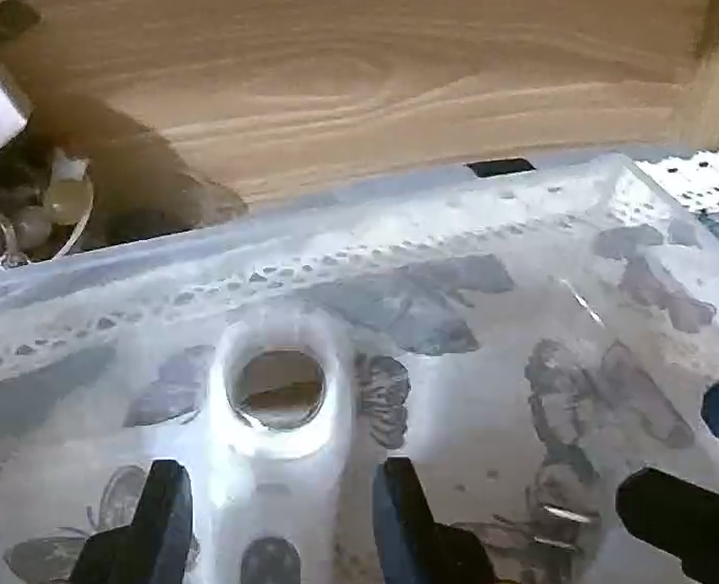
### is pixel (462, 134) nearer to camera compared to pixel (117, 568)
True or false?
False

### How far back from the lens is pixel (179, 155), in cm? Round it.
30 centimetres

### Looking at this photo, would you say pixel (519, 288) is nearer to the camera than pixel (696, 17)? True or false?
True

### How far is pixel (652, 28) from me, looking through this camera, in cm? Round it.
37 centimetres

### Depth of pixel (386, 237) from the viewer, in cm? Round it.
28 centimetres

